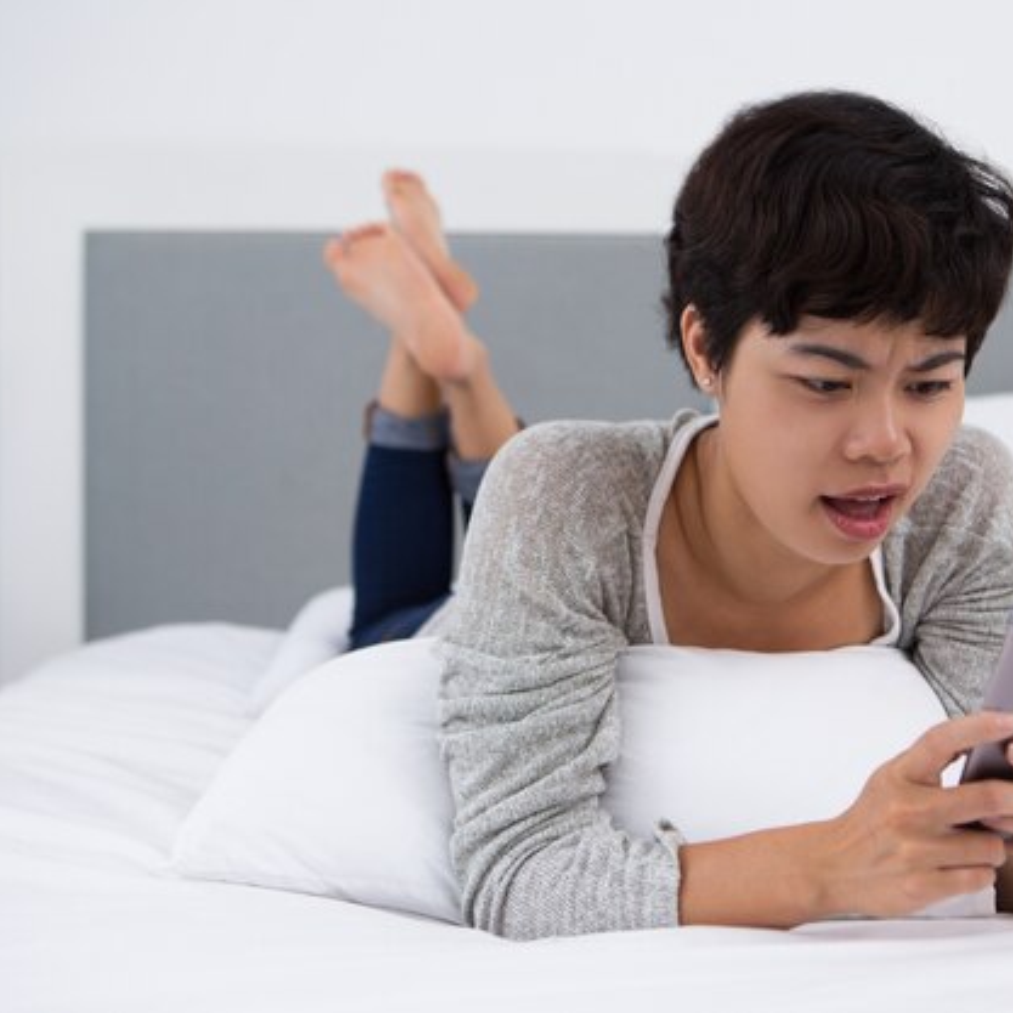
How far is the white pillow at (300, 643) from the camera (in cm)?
202.5
